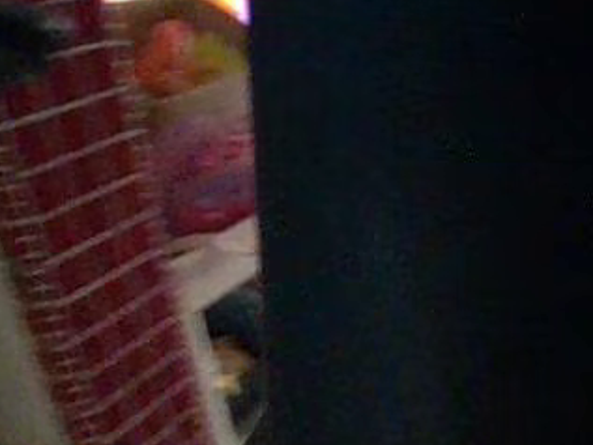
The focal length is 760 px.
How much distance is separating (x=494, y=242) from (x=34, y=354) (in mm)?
900

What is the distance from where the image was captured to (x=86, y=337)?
88.5 cm

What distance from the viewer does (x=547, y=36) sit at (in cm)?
6.7

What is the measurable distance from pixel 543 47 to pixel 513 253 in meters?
0.019

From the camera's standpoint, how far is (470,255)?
0.240ft

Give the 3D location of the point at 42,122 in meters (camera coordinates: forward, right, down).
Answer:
(0.797, -0.252, -0.098)

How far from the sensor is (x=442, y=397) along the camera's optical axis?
0.076 m

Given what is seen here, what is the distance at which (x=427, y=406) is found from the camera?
7.6cm

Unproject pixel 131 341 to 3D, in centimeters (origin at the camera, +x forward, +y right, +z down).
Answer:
(93.6, -19.8, 14.4)

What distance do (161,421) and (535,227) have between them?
3.217 feet

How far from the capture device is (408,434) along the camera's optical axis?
0.076 meters

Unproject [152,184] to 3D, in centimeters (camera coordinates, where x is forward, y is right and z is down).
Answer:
(91.7, -16.7, -4.3)

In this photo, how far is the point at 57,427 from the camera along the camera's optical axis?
1011 mm

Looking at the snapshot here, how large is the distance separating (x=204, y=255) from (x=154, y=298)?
0.136m

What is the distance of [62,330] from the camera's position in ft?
2.821

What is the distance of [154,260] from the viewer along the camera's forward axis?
93.9cm

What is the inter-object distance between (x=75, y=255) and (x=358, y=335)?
2.675 ft
